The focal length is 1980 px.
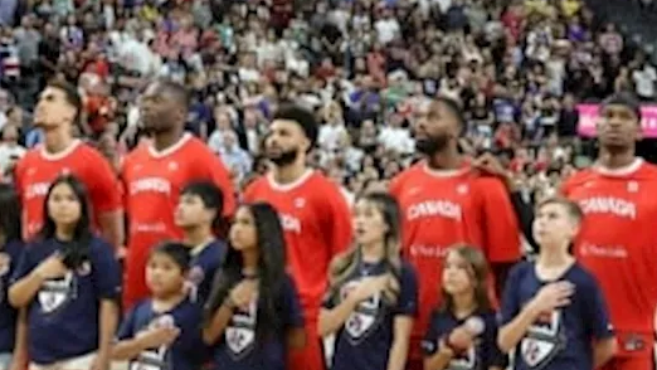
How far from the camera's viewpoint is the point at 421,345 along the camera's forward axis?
23.7 feet

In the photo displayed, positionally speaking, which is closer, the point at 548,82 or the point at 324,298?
the point at 324,298

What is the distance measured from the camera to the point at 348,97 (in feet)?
75.6

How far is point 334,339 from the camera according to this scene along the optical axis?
7304mm

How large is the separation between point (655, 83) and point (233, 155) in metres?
9.69

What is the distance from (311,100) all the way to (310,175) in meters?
14.7

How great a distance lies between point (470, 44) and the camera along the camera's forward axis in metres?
25.9

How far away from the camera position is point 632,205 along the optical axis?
6928mm

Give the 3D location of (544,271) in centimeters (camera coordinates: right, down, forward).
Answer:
(73, 29, 671)

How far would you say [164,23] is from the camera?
2269 cm

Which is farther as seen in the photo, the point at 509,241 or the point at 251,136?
the point at 251,136

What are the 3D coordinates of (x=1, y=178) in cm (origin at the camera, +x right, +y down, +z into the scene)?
(-148, -3, 896)

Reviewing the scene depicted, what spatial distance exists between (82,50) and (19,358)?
13.3m

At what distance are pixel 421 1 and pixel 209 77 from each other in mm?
5688

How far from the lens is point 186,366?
24.2 ft

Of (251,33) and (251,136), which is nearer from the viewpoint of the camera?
(251,136)

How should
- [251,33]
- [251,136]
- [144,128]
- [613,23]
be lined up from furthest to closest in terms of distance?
[613,23], [251,33], [251,136], [144,128]

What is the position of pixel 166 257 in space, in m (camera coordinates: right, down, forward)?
(-0.60, 0.27, 7.40)

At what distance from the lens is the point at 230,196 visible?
793 cm

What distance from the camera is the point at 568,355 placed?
262 inches

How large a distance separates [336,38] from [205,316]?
17858mm

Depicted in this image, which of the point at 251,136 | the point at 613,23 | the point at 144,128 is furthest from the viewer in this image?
the point at 613,23

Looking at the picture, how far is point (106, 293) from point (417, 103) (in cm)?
1530
